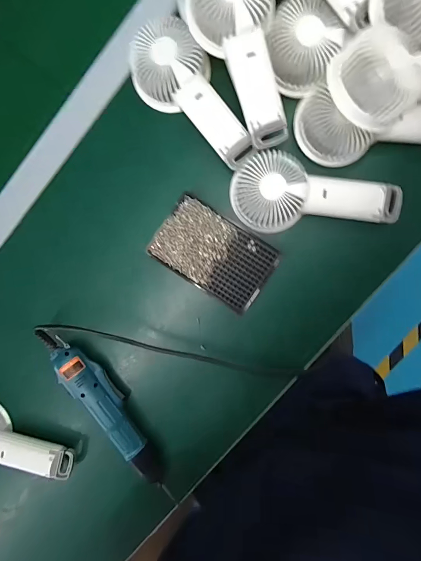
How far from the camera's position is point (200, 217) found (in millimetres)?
355

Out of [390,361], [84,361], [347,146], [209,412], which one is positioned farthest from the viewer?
[390,361]

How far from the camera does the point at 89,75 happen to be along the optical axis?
0.378 m

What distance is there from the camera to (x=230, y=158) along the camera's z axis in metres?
0.350

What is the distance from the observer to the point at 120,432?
369 millimetres

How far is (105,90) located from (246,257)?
281 mm

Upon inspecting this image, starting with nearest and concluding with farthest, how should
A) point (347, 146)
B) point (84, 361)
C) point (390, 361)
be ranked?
1. point (347, 146)
2. point (84, 361)
3. point (390, 361)

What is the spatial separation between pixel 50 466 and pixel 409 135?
1.857ft

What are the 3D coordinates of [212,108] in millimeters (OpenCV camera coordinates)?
(2, -189, 339)

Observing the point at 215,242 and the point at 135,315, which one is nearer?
the point at 215,242

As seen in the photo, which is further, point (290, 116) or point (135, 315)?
point (135, 315)

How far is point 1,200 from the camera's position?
390mm

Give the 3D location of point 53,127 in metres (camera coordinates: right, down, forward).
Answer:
(-0.198, -0.193, 0.389)

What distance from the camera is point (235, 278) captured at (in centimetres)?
36.8

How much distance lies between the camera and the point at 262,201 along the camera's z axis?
0.333m

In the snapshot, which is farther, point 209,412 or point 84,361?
point 209,412

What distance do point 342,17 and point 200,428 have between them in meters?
0.493

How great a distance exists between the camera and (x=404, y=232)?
1.234 feet

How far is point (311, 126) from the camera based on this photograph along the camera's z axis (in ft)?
1.095

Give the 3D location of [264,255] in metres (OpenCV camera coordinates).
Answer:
(0.063, -0.029, 0.363)

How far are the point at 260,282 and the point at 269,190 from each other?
0.105 m

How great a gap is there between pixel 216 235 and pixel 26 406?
0.341 meters

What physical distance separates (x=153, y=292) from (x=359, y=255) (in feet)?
0.942
